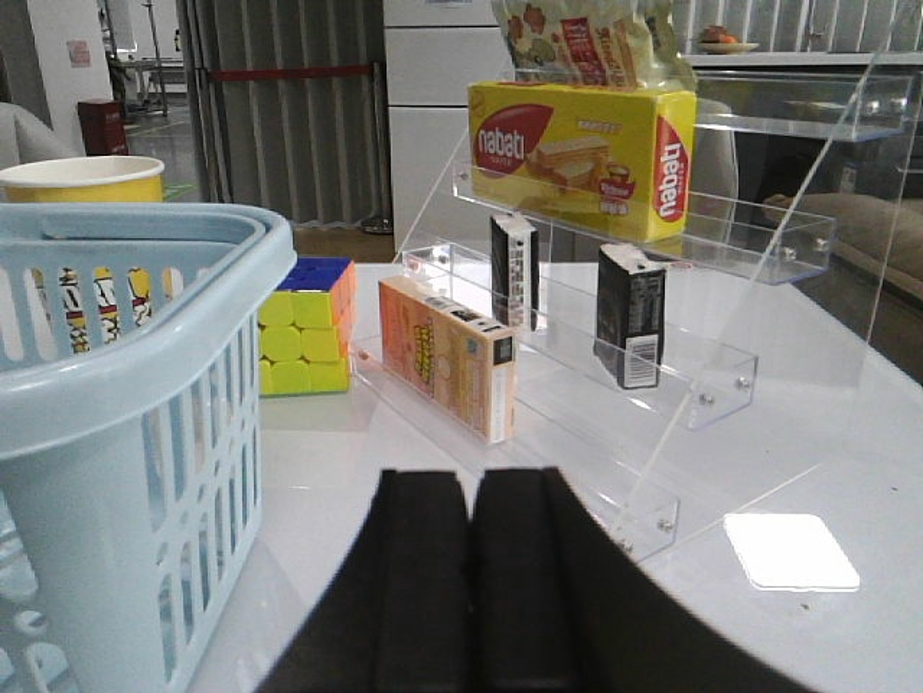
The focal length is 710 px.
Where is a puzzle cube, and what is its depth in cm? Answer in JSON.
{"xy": [306, 318], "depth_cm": 55.5}
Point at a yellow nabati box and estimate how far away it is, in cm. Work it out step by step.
Location: (592, 158)
Opposite edges: (575, 224), (583, 87)
Apparent size = √((583 − 575)² + (224 − 87)²) = 137 px
Real size ≈ 9.1 cm
Depth = focal length × real size / apparent size = 710 × 9.1 / 137 = 47.2 cm
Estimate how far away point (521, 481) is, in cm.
11.0
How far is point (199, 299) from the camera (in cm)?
24.9
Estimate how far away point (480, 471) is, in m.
0.480
